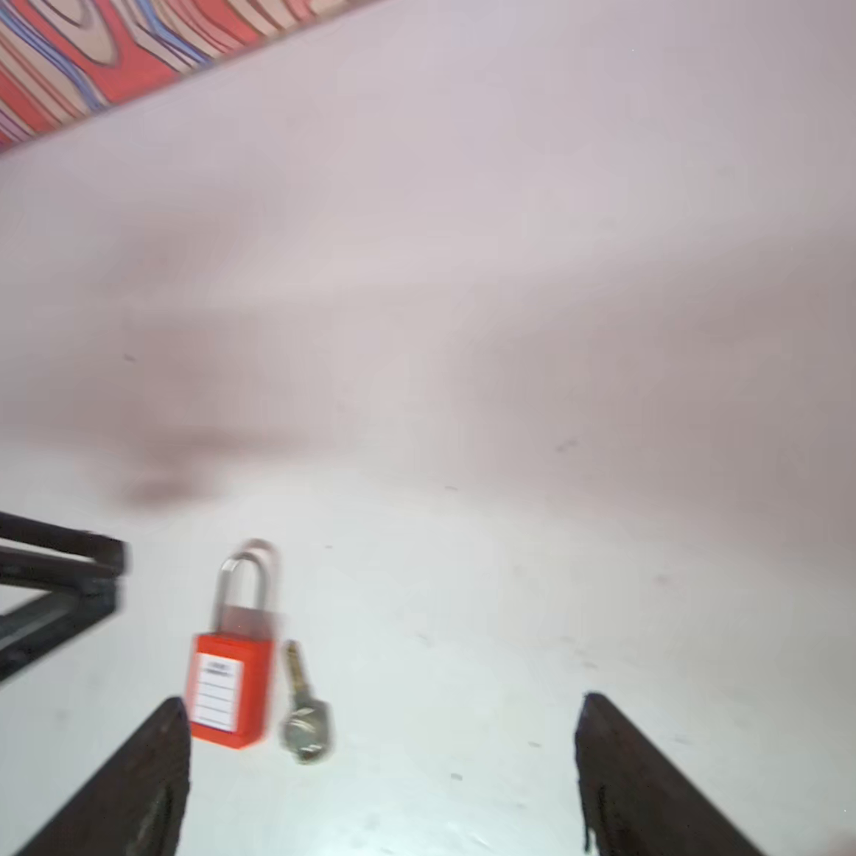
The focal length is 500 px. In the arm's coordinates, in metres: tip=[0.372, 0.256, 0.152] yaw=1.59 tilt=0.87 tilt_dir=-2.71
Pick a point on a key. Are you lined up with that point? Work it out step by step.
Key: at (308, 723)
Spot straight below the gripper: (507, 658)
Gap right in the picture ~ -0.099 m
Gap up in the picture ~ -0.029 m
Picture right, in the arm's axes = (cos(yaw), sin(yaw)) = (cos(1.59), sin(1.59)) = (-0.019, 1.000)
Picture up, in the arm's axes = (-sin(yaw), cos(yaw)) = (-1.000, -0.019)
Move = gap right * picture right + gap up * picture up = -0.099 * (-0.019, 1.000) + (-0.029) * (-1.000, -0.019) = (0.031, -0.098) m
Goal = tip + move = (0.372, 0.256) + (0.031, -0.098) = (0.403, 0.158) m
Distance to move = sqrt(0.031**2 + (-0.098)**2) = 0.103 m
Lined up (within 0.02 m)? 0.103 >= 0.02, so no
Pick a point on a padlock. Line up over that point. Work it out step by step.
Padlock: at (229, 670)
Spot straight below the gripper: (507, 658)
Gap right in the picture ~ -0.133 m
Gap up in the picture ~ -0.007 m
Picture right, in the arm's axes = (cos(yaw), sin(yaw)) = (cos(1.59), sin(1.59)) = (-0.019, 1.000)
Picture up, in the arm's axes = (-sin(yaw), cos(yaw)) = (-1.000, -0.019)
Move = gap right * picture right + gap up * picture up = -0.133 * (-0.019, 1.000) + (-0.007) * (-1.000, -0.019) = (0.010, -0.133) m
Goal = tip + move = (0.372, 0.256) + (0.010, -0.133) = (0.382, 0.123) m
Distance to move = sqrt(0.010**2 + (-0.133)**2) = 0.133 m
Lined up before the move (within 0.02 m)? 0.133 >= 0.02, so no
